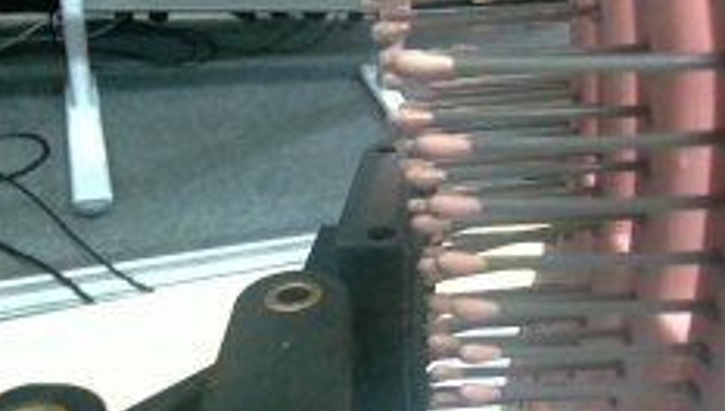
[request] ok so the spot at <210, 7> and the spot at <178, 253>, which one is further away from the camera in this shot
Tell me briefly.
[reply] I'd go with the spot at <210, 7>.
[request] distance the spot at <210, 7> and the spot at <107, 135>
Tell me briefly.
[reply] Roughly 36 cm in a straight line.
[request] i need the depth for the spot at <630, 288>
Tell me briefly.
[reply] It's 6 cm away.
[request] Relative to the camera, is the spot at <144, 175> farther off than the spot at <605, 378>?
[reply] Yes
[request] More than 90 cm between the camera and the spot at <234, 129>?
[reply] Yes
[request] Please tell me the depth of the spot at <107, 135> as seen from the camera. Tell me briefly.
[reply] The depth is 157 cm.
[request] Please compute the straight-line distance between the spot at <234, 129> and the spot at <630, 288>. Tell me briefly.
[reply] Somewhere around 163 cm.
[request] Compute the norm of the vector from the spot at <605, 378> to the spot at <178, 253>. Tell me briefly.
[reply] Straight line: 131 cm.
